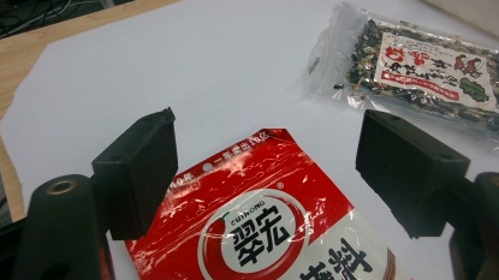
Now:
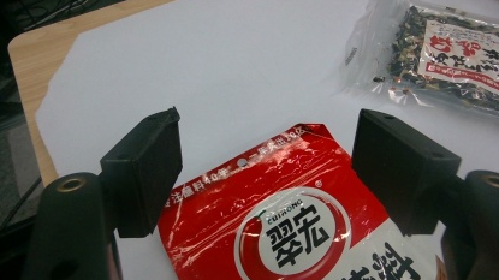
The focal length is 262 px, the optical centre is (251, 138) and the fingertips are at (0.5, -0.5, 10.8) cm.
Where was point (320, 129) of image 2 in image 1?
[282, 133]
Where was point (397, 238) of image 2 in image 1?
[353, 234]
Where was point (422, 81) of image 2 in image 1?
[378, 88]
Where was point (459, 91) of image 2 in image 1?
[410, 97]
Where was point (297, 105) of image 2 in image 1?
[262, 111]
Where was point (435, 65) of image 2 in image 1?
[390, 73]
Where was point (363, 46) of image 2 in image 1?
[326, 56]
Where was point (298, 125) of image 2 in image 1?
[263, 130]
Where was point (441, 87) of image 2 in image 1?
[394, 93]
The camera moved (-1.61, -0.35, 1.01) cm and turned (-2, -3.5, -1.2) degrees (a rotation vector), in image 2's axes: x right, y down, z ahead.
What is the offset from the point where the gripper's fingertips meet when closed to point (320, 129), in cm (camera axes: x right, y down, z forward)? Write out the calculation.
Same point in image 1: (282, 133)
Lens distortion: small
Without the rotation = (282, 133) rotated by (2, 3.5, 1.2) degrees = (299, 125)
Shift in x = 299 - 320 = -21 px
Pixels from centre = 299 - 251 = 48 px
Depth = (focal length × move right - pixels from centre × move ahead) / shift = (262 × (-1.61) - 48 × 1.01) / (-21) = (-421.82 - 48.48) / (-21) = -470.3 / (-21) = 22.4 cm
Right of the camera = (x - centre x) × depth / focal length = (320 - 251) × 22.4 / 262 = 5.9 cm
Down from the camera = (y - centre y) × depth / focal length = (129 - 138) × 22.4 / 262 = -0.8 cm
Offset = (right, down, depth) - fingertips = (5.9, -0.8, 22.4) - (0.5, -0.5, 10.8) = (5.4, -0.3, 11.6) cm
Would closing now pinch that exact spot? no
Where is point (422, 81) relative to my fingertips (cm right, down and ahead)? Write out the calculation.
Same point in image 1: (378, 88)
Lens distortion: small, but the shift is too small to rely on once the turn is undone
Estimated depth ≈ 25.1 cm
Right of the camera ≈ 16.6 cm
Down from the camera ≈ -5.6 cm
Offset = (right, down, depth) - fingertips = (16.6, -5.6, 25.1) - (0.5, -0.5, 10.8) = (16.1, -5.1, 14.3) cm
Would closing now pinch that exact spot? no
